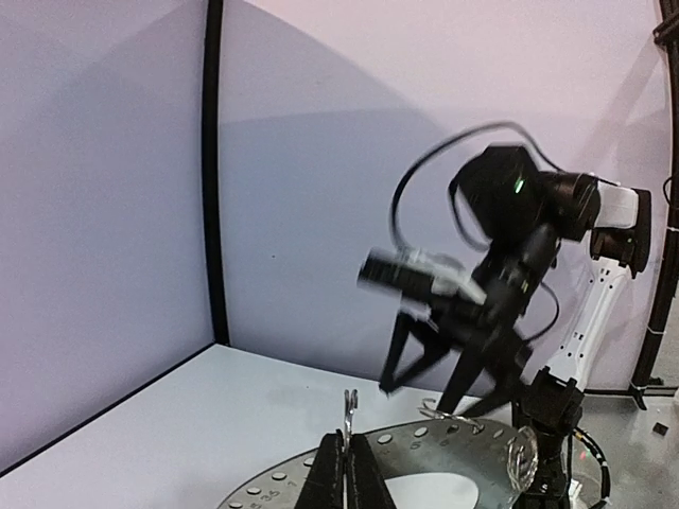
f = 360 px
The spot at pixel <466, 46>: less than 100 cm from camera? Yep
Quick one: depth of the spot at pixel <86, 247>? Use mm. 550 mm
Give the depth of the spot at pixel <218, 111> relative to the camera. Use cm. 79.5 cm
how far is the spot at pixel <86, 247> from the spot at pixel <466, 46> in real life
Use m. 0.785 m
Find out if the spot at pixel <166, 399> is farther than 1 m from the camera Nope
